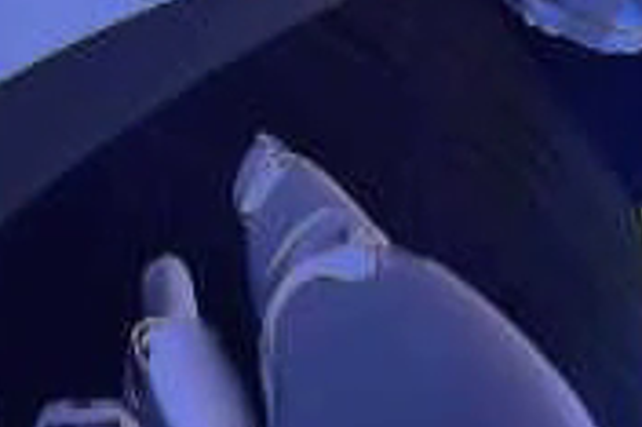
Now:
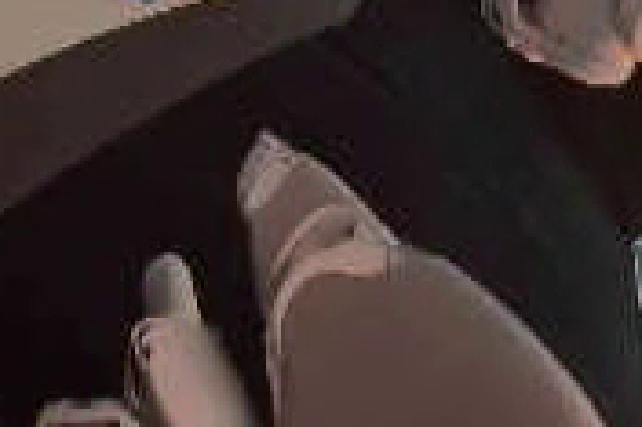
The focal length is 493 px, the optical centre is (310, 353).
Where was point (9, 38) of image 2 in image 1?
[7, 42]
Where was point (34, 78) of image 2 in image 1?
[34, 80]
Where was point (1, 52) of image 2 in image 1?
[0, 57]
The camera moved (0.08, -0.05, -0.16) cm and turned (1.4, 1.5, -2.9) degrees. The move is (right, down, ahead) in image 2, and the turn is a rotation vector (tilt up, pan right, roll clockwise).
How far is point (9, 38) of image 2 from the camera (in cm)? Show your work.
In image 1: (7, 42)
Lens distortion: too large to triangulate
Estimated depth: about 20.3 cm
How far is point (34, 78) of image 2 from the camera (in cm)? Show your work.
In image 1: (34, 80)
Lens distortion: too large to triangulate
Estimated depth: about 24.9 cm
